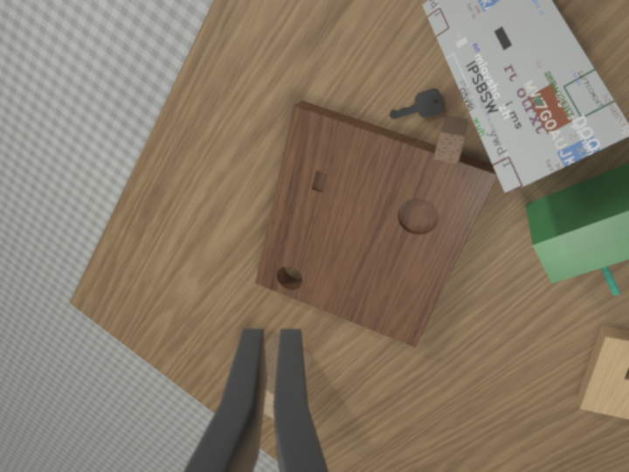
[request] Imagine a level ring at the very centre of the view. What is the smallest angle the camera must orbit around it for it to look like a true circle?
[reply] 32 degrees
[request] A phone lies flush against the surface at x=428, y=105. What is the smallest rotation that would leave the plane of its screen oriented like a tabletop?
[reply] 0 degrees
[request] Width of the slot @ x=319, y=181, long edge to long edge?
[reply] 10 millimetres
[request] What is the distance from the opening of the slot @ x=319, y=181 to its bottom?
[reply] 4 millimetres
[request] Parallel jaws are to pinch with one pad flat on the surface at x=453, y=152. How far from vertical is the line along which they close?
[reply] 0 degrees
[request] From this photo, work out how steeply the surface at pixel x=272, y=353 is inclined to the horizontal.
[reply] 90 degrees
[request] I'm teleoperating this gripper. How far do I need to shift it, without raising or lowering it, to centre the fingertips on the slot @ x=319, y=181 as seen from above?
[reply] 113 millimetres
